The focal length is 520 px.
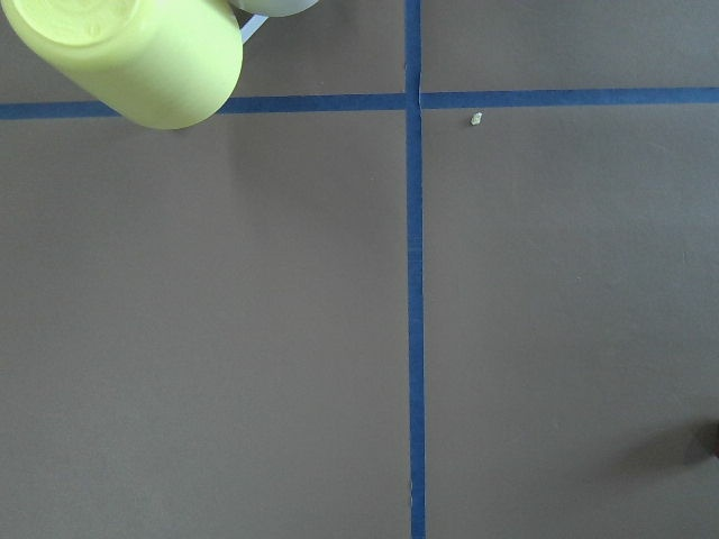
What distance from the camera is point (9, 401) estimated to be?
34.7cm

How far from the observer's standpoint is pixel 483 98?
1.067 ft

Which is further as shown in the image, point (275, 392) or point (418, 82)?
point (275, 392)

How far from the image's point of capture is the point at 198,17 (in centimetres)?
19.9

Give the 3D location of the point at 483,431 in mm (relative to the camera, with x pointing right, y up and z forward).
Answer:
(82, -106, 348)

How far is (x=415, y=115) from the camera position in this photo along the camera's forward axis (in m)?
0.327

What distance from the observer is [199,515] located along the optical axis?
35.5 centimetres

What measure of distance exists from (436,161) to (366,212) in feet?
0.179

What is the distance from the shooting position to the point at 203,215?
0.334 m

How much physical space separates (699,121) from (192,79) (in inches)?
11.94

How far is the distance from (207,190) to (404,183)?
12.6cm

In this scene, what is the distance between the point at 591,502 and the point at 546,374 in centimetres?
9.5

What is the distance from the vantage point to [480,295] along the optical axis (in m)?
0.338

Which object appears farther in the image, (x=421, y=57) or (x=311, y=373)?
(x=311, y=373)

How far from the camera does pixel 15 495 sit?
354 mm

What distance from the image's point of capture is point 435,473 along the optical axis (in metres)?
0.351

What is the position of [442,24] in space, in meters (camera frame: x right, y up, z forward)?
(0.050, 0.153, 0.321)

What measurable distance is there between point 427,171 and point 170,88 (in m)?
0.170

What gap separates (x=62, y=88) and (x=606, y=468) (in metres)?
0.430

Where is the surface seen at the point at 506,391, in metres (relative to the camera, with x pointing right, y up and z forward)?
(0.096, -0.078, 0.345)
